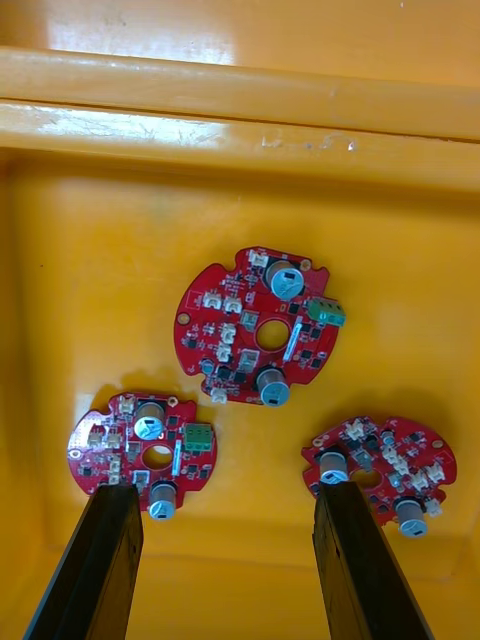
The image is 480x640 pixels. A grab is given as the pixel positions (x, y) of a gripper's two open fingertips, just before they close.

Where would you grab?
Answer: [[165, 308], [300, 386]]

